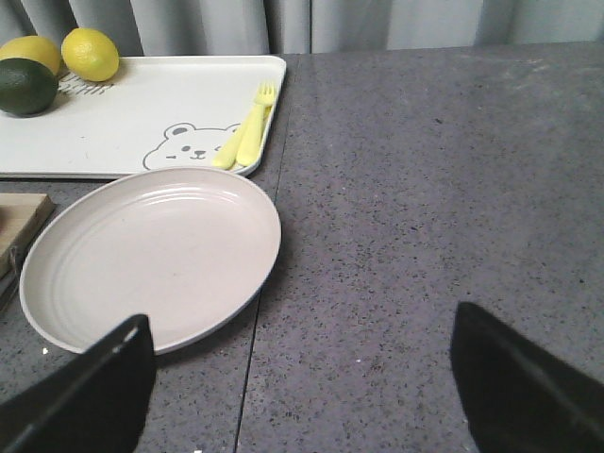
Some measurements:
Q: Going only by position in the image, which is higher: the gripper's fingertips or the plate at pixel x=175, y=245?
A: The plate at pixel x=175, y=245 is higher in the image.
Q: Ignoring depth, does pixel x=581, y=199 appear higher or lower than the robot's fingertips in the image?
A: In the image, pixel x=581, y=199 appears higher than the robot's fingertips.
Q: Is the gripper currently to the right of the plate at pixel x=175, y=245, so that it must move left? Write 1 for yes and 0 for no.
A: 1
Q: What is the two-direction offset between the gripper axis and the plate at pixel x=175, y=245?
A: It's 11.2cm left and 9.4cm down.
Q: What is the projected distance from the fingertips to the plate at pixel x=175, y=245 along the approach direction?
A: Something like 26.7cm.
